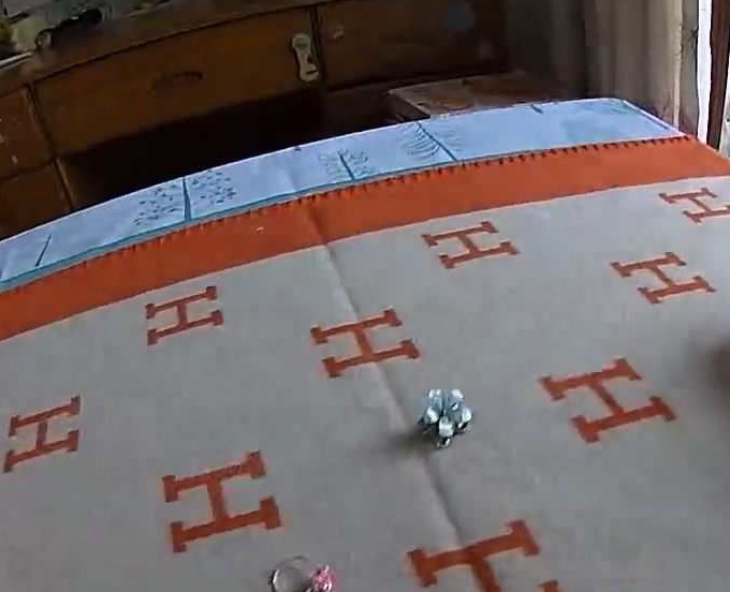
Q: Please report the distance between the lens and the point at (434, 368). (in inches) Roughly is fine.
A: 12 in
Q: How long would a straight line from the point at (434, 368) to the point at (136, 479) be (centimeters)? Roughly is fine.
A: 15 cm
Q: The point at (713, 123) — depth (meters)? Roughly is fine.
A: 0.98 m
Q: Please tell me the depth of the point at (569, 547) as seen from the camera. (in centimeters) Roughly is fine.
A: 22 cm
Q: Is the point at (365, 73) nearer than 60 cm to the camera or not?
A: no
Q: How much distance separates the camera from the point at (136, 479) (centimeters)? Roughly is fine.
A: 27 cm
